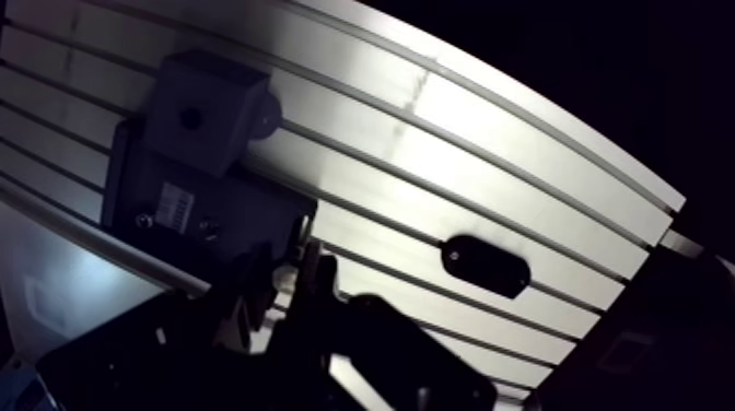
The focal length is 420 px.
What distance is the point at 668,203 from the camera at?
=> About 0.375 meters
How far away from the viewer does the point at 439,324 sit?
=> About 0.459 meters
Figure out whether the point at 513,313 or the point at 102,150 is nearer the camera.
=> The point at 102,150
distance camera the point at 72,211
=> About 0.419 meters
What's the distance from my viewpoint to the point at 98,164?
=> About 0.387 meters
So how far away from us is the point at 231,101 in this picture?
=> About 0.285 meters
